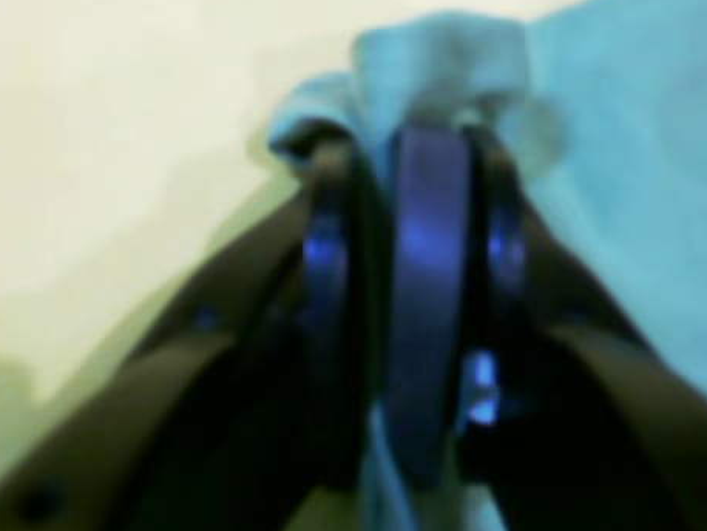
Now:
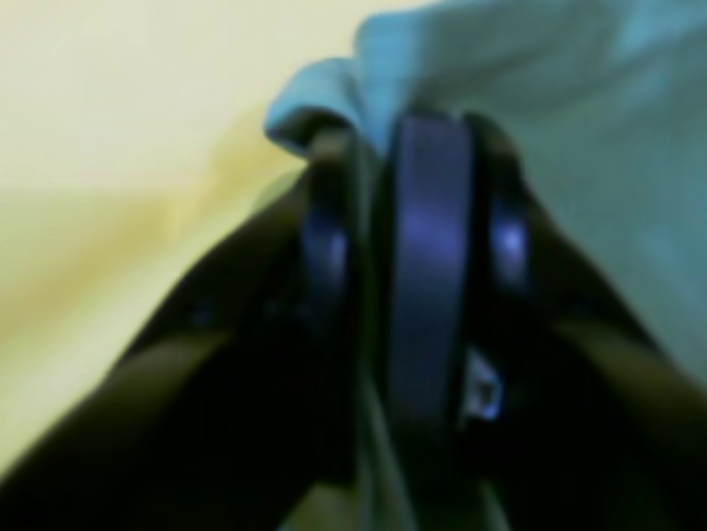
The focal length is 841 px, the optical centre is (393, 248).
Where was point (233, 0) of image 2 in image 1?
out of view
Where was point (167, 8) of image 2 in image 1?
out of view
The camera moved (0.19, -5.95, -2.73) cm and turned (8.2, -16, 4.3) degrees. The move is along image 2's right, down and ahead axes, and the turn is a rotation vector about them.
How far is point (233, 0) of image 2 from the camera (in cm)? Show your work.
Match in image 1: out of view, so can't triangulate
Estimated depth ≈ 18.1 cm
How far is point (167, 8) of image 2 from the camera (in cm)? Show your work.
Match in image 1: out of view, so can't triangulate
Estimated depth ≈ 17.8 cm
